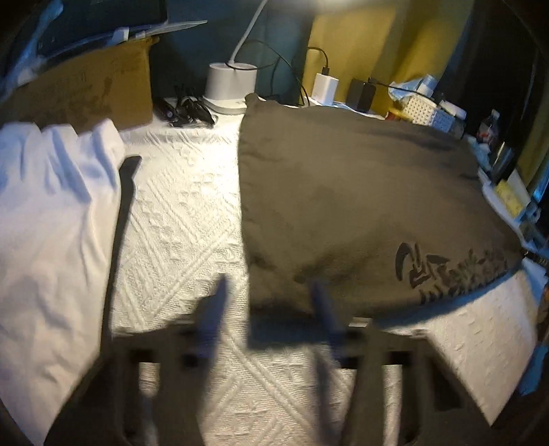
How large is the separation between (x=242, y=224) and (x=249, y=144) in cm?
11.4

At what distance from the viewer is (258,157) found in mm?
215

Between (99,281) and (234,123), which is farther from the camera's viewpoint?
(234,123)

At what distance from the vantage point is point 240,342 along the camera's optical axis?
10.6 cm

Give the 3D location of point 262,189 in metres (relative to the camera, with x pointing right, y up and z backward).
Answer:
(-0.010, 0.030, -0.185)

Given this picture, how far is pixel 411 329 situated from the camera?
0.119m

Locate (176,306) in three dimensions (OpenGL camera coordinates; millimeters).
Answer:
(-59, -50, -111)

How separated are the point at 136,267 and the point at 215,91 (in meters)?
0.307

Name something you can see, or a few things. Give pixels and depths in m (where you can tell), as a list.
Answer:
- white textured cloth (177, 223): 0.150 m
- black strap (119, 240): 0.124 m
- white garment (49, 223)
- cardboard box (84, 92)
- dark grey-brown T-shirt (343, 206): 0.180 m

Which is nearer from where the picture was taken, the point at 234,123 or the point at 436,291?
the point at 436,291

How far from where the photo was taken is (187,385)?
4.6cm

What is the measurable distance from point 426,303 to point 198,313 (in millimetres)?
163

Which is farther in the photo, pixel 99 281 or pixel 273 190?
pixel 273 190

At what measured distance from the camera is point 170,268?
0.412ft

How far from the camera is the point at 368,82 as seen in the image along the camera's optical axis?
34.1cm

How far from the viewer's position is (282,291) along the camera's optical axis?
0.124 m

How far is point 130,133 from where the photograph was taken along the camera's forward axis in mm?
202

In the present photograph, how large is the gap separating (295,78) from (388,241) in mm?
360
